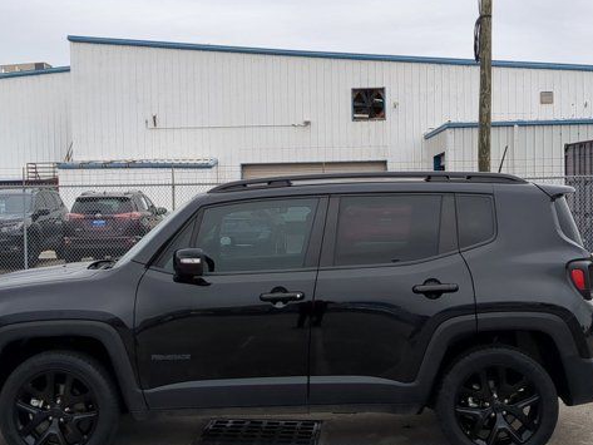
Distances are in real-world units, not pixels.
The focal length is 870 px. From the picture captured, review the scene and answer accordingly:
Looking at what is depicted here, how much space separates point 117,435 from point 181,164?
22387 mm

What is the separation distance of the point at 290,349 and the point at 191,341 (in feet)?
2.00

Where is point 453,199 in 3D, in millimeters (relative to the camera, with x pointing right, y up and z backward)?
(1004, 144, -5620)

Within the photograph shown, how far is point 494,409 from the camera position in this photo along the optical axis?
5396 mm

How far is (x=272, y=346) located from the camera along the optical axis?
17.5 feet

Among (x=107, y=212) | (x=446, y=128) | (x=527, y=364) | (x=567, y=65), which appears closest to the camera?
(x=527, y=364)

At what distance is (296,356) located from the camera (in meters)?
5.34

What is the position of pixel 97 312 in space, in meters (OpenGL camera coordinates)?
(-1.23, -0.56, -5.34)

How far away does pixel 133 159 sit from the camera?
3087 cm

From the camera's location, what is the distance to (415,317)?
5326mm

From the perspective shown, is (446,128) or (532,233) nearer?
(532,233)

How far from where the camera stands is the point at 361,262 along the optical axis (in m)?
5.47

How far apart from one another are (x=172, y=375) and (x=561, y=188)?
279 cm

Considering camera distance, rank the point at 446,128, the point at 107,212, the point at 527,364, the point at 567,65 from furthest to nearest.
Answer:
the point at 567,65 → the point at 446,128 → the point at 107,212 → the point at 527,364

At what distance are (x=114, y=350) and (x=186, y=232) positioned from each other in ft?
2.82

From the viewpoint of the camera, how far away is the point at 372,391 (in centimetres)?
533

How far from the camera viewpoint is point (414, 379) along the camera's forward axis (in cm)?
534

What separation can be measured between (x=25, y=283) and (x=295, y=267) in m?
1.73

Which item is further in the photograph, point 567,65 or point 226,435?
point 567,65

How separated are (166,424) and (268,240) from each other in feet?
6.13

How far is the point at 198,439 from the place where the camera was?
6035 mm

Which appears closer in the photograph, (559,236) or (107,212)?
(559,236)

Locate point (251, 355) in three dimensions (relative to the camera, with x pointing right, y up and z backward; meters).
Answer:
(-0.28, -0.82, -5.33)
